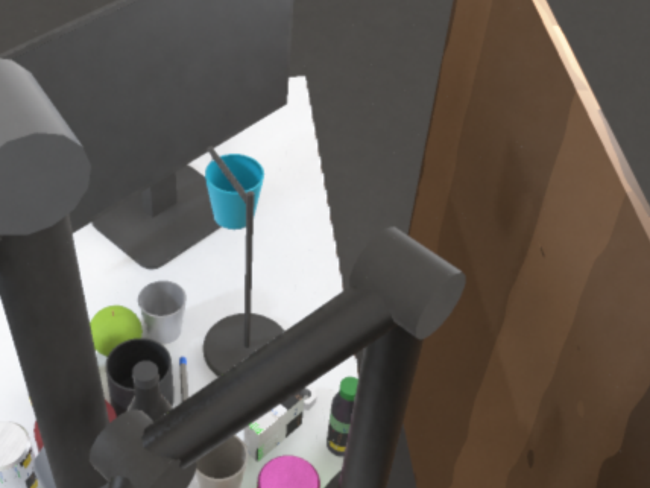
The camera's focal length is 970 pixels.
The cup at (163, 304) appears at a camera distance of 1.48m.
From the lens, point (425, 323) is about 0.85m away.
The scene depth at the box at (274, 427) is 1.31m.
When the can at (5, 465) and point (5, 136) are compared by camera distance, the farther is the can at (5, 465).
Point (585, 461) is at a depth of 1.33m.
From where the picture was taken, point (67, 429) is about 1.00m away.
Between point (377, 400) and point (110, 364), the greater distance from the camera belongs to point (110, 364).
